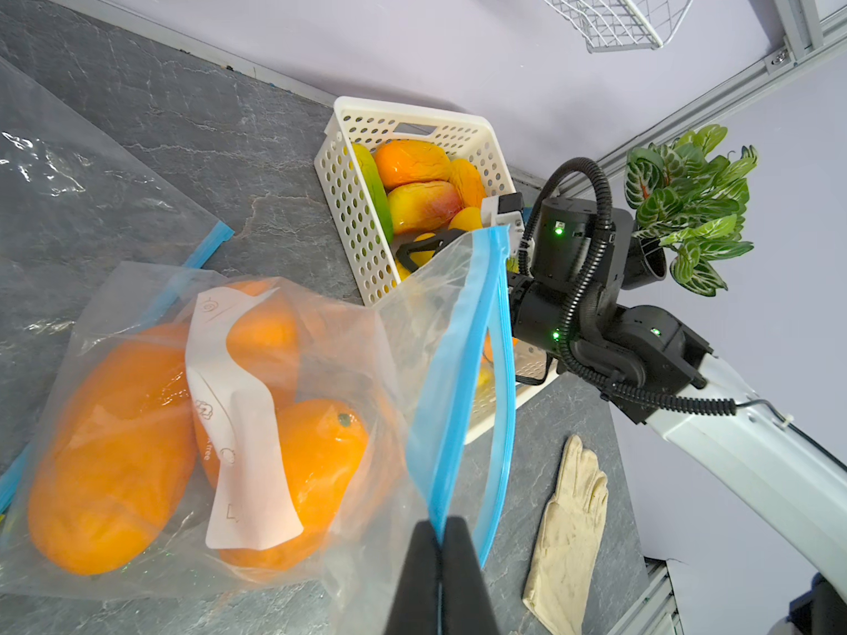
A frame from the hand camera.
> If the only one of the mango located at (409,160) and the orange fruit located at (116,466) left unmoved is the one nearest the lens, is the orange fruit located at (116,466) left unmoved?
Yes
> Suppose the wrist-camera picture is spun 180 degrees. Of the orange fruit located at (116,466) or the mango, which ends up closer to the image's top?
The orange fruit
> Does the orange fruit located at (116,466) lie within pixel columns width / 2 to width?
No
> To help a person at the camera spot the mango, should I tell them it's right or left of the orange fruit located at (116,466)?
Right
> If the photo is rotated 90 degrees clockwise, which ends up farther left: the mango or the orange fruit located at (116,466)?
The orange fruit
> A robot must reject the incorrect claim about distance to the camera. Which does it reject: the orange fruit located at (116,466) is nearer or the mango is nearer?
The mango is nearer
